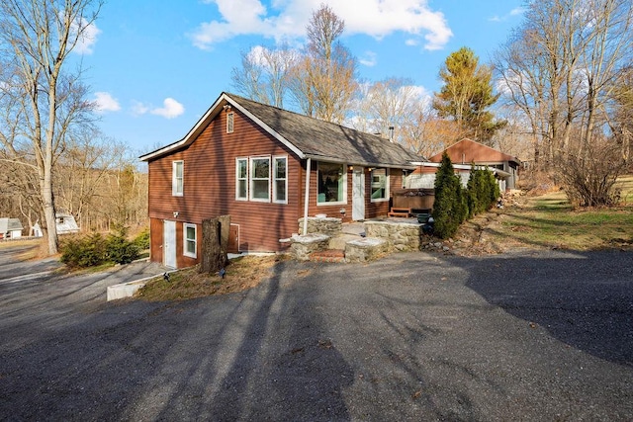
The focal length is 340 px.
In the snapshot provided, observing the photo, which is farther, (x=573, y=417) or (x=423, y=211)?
(x=423, y=211)

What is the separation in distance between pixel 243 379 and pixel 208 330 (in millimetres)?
1782

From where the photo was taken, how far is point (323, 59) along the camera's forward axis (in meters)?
30.1

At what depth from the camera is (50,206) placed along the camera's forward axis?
65.2 feet

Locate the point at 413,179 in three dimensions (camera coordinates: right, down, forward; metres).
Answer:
(4.78, -1.55, 16.62)

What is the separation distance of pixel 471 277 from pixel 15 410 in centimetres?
645

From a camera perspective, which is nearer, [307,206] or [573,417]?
[573,417]

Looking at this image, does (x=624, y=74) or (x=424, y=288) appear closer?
(x=424, y=288)

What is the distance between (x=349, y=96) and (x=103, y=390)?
102 feet

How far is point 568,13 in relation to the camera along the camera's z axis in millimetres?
25344

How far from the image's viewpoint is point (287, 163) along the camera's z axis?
11.0m

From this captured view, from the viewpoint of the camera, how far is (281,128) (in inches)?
447

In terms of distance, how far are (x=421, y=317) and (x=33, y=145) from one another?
2934 centimetres

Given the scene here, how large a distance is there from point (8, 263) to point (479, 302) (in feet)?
79.9

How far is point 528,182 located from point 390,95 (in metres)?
16.8

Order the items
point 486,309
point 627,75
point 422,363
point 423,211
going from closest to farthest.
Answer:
point 422,363 < point 486,309 < point 423,211 < point 627,75

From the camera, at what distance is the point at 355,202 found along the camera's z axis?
12.9 meters

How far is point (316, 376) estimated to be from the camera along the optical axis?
3.36m

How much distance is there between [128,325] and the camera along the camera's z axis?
19.2ft

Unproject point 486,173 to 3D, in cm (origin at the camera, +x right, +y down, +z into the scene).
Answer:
(774, -172, 1546)

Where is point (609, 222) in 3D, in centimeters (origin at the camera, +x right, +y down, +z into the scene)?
(832, 34, 961)

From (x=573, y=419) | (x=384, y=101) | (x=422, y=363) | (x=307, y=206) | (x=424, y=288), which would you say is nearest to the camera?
(x=573, y=419)

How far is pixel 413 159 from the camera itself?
1767 centimetres
